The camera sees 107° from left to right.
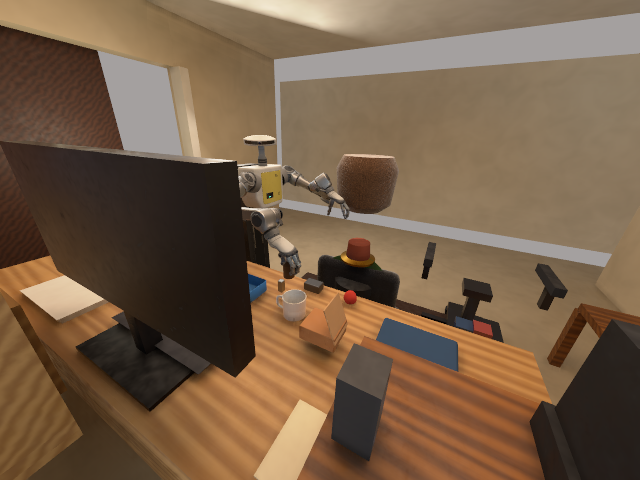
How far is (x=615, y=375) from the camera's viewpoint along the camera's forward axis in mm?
414

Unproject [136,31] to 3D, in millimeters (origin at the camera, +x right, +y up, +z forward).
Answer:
(-1666, 1893, 2177)

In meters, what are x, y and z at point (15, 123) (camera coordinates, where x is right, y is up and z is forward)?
(-2.284, 0.874, 1.799)

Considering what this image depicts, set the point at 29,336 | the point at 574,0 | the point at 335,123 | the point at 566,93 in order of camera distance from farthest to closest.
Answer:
the point at 335,123 > the point at 566,93 > the point at 574,0 > the point at 29,336

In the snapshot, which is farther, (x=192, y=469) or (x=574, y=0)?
(x=574, y=0)

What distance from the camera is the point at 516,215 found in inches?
161.44

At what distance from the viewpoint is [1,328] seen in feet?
1.56

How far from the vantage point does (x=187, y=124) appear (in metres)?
2.70

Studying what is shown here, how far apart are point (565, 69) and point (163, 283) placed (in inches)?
206.95

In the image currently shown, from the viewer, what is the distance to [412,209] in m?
4.86

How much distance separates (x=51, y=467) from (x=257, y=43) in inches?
164.15

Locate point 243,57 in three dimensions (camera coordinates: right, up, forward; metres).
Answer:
(-1.034, 2.467, 3.243)

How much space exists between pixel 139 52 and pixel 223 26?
3.204ft

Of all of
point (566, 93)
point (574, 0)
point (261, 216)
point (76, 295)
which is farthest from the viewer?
point (566, 93)

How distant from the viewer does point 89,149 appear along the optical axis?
0.56 meters

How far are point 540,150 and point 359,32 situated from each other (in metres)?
3.26

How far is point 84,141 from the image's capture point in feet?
7.07

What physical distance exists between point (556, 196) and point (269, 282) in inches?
189.14

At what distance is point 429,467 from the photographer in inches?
19.96

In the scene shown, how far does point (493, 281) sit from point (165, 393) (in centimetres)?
329.9

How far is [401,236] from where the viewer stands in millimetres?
4089

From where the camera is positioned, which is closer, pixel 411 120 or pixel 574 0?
pixel 574 0

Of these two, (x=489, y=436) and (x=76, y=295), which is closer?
(x=489, y=436)
